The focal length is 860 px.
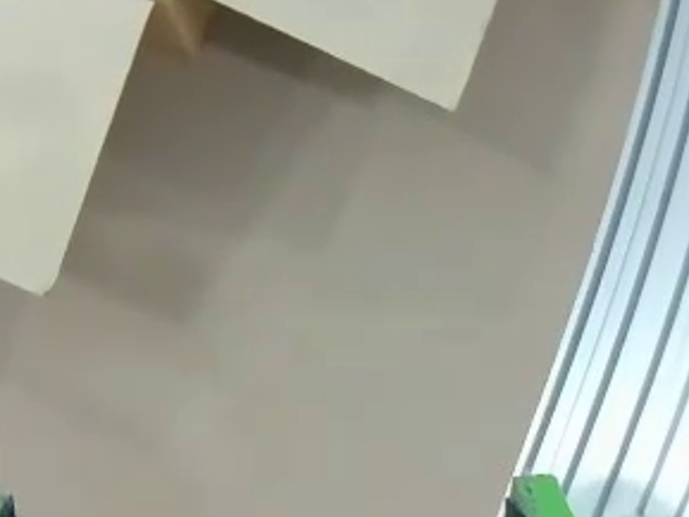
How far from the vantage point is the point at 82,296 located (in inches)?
15.79

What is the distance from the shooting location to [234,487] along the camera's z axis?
0.40 m

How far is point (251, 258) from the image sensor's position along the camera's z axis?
407 mm

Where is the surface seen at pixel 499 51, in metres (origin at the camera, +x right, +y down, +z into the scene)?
(0.078, -0.102, 0.418)

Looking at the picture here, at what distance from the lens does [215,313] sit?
15.95 inches

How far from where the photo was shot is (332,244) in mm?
410

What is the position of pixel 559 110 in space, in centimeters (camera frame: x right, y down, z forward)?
(10.8, -7.3, 41.9)

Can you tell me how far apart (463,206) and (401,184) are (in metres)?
0.03

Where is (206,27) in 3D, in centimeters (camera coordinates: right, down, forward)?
(-6.4, -11.0, 39.5)

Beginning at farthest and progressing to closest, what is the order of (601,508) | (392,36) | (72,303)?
(601,508)
(72,303)
(392,36)

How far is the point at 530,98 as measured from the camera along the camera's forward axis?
1.372ft

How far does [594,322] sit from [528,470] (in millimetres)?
106

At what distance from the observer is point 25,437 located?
397 mm

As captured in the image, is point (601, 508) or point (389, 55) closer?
point (389, 55)

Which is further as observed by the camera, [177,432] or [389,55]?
[177,432]

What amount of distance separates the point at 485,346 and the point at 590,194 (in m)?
0.09

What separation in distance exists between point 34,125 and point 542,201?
0.24 meters

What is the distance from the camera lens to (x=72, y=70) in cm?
31.6

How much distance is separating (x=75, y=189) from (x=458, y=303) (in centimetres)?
18.8

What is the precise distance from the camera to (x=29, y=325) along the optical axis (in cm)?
39.9

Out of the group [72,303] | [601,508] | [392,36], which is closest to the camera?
[392,36]

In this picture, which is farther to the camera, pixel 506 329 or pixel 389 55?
pixel 506 329
